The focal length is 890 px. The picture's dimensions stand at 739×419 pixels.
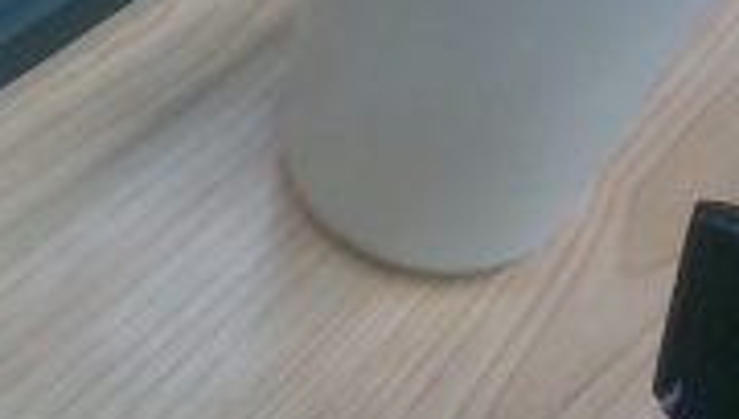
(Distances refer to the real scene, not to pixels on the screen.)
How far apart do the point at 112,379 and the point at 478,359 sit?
0.073 m

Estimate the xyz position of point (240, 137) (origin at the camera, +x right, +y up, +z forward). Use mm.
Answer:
(-31, 17, 210)

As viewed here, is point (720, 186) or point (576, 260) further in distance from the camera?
point (720, 186)

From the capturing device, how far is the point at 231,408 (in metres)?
0.169

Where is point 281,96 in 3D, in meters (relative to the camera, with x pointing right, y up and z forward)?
(-0.022, 0.028, 0.220)

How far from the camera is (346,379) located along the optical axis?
178 mm

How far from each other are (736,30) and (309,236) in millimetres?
146

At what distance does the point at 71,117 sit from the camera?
0.667 ft

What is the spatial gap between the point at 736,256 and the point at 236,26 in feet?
0.544

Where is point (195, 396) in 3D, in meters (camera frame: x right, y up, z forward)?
(-0.034, -0.036, 0.168)

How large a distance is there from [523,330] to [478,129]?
0.055 meters

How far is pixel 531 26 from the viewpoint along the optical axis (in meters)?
0.137

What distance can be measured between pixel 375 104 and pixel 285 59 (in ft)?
0.246

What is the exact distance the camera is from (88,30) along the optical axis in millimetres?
221

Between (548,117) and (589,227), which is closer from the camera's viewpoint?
(548,117)

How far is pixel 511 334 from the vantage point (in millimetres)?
192

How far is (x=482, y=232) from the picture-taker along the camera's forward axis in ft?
0.600

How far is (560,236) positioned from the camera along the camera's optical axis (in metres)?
0.212

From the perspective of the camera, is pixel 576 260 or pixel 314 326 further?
pixel 576 260

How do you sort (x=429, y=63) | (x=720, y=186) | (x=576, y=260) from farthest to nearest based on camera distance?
(x=720, y=186), (x=576, y=260), (x=429, y=63)

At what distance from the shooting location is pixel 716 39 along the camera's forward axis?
10.47 inches

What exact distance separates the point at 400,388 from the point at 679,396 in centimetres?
8.4

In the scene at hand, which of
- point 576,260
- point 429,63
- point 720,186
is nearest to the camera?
point 429,63
